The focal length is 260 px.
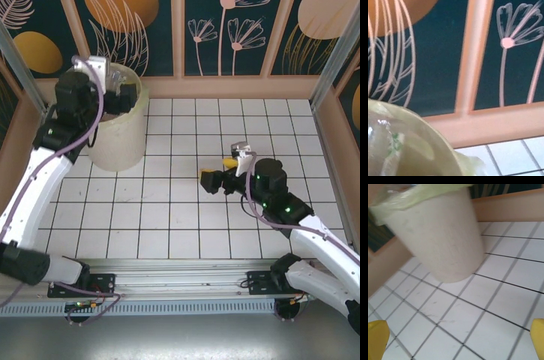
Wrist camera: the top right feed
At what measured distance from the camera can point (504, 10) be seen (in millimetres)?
466

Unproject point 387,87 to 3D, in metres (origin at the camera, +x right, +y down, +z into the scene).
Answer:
(-0.131, -0.001, 0.485)

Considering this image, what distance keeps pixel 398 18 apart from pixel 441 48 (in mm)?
94

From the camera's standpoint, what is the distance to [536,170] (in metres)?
0.61

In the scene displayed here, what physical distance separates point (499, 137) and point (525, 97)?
0.13m

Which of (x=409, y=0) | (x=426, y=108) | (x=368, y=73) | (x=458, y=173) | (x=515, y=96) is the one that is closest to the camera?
(x=458, y=173)

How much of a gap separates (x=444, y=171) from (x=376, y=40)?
265 mm

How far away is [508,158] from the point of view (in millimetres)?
631

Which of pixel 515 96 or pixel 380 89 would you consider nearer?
pixel 380 89

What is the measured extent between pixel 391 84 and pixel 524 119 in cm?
35.5

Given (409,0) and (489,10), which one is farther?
(489,10)

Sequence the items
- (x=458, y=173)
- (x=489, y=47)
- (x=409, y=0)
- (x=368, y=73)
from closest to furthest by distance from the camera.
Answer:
(x=458, y=173)
(x=409, y=0)
(x=368, y=73)
(x=489, y=47)

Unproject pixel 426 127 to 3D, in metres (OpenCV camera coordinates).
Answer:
(-0.033, 0.043, 0.279)

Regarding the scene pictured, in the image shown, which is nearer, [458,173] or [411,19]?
[458,173]

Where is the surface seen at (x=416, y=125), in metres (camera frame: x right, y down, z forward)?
(-0.045, 0.042, 0.287)

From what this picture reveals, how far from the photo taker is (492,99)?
1.929 ft

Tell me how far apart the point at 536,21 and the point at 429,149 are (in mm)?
342

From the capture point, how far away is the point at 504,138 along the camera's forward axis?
0.67 meters

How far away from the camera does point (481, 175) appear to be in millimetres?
235

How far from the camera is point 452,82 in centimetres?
52.6

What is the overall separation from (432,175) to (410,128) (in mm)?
60

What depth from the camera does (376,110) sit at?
30.4 centimetres

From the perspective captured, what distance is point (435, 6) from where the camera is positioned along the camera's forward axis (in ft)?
1.39
